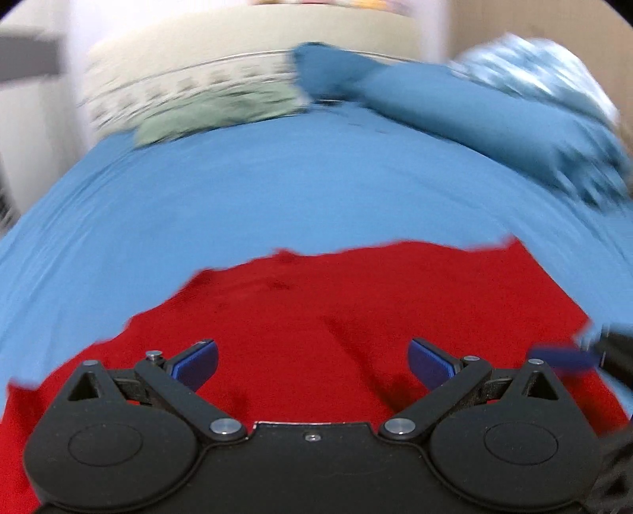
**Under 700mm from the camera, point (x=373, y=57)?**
No

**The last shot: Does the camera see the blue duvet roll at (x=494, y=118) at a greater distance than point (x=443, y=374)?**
Yes

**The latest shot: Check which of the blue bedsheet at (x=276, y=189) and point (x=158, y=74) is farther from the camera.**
point (x=158, y=74)

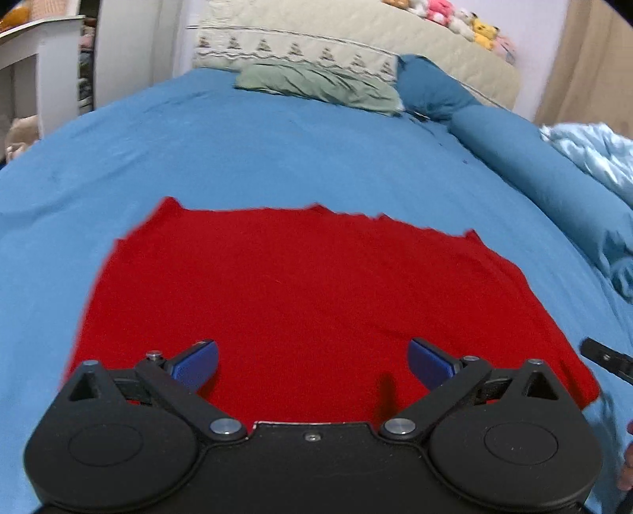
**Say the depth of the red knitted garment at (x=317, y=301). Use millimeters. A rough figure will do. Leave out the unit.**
221

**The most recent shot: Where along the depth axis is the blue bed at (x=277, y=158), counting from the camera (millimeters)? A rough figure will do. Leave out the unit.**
419

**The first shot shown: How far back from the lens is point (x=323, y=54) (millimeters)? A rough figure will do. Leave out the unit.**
1051

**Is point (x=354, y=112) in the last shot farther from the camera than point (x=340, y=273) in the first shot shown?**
Yes

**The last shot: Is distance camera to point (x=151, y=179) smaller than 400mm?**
Yes

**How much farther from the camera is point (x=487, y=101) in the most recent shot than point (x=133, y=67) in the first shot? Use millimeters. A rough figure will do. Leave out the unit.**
300

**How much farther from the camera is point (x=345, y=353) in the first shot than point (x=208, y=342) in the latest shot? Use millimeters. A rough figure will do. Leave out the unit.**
73

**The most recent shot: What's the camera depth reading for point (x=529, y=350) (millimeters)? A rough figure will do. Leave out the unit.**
224

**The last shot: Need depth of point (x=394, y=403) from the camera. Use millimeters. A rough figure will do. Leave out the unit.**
168

